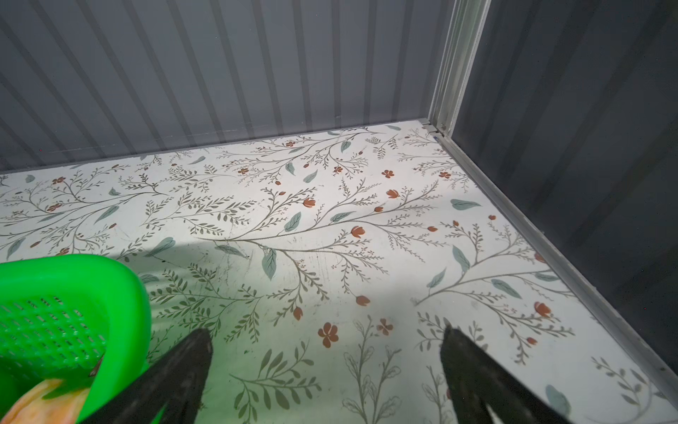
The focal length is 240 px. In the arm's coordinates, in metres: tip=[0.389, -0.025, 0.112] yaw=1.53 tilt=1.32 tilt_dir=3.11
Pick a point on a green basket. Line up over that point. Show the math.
Green basket: at (74, 301)
Where the gripper would land: (331, 405)
Error right in the image ≈ -0.154 m
Error up in the image ≈ 0.038 m
Image right, in the arm's axes = (cos(yaw), sin(yaw)) = (cos(1.53), sin(1.53)) = (0.041, 0.999)
Image up, in the arm's axes = (-sin(yaw), cos(yaw)) = (-0.999, 0.041)
Move = error right × image right + error up × image up = -0.154 × (0.041, 0.999) + 0.038 × (-0.999, 0.041) = (-0.044, -0.152) m
Target = tip + move = (0.389, -0.025) + (-0.044, -0.152) = (0.345, -0.177) m
Distance to move = √((-0.044)² + (-0.152)²) = 0.158 m
Lined up to begin with (within 0.02 m)? 0.158 ≥ 0.02, so no
